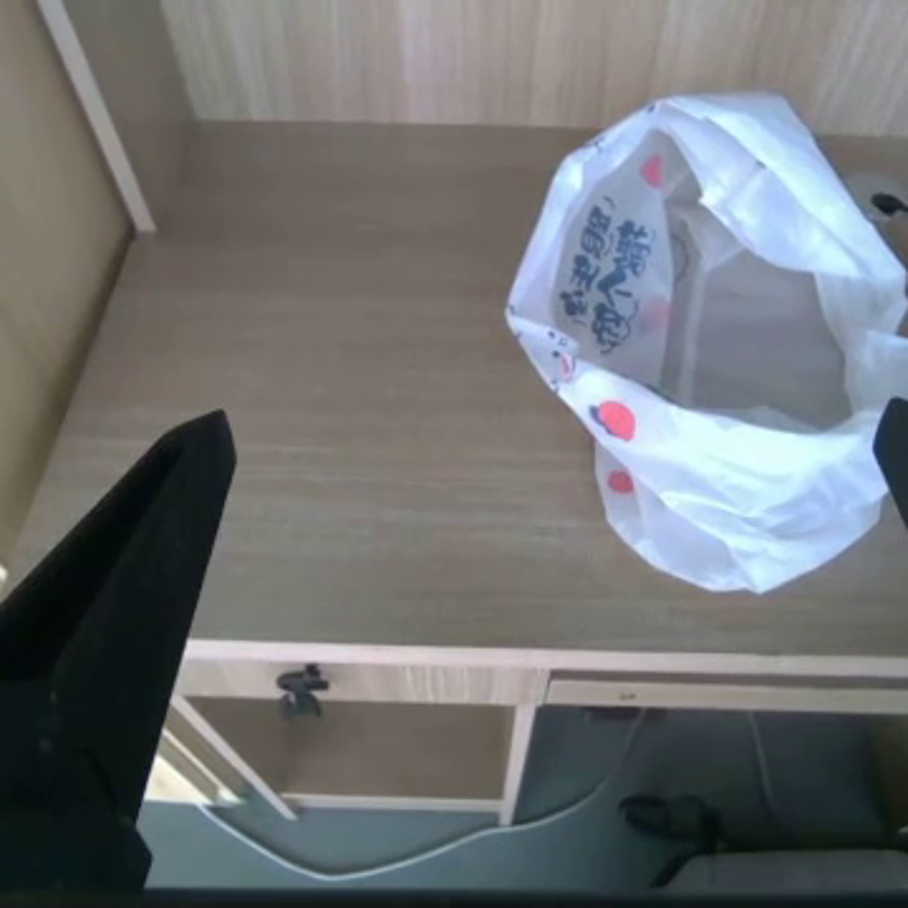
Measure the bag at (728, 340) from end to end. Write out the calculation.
Physical size ≈ 27.8 cm
Edges: (619, 125), (837, 554)
Size in the image = √((837 - 619)² + (554 - 125)²) = 481 px
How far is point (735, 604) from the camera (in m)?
0.47
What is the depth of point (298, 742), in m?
1.00
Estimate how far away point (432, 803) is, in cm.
105.8
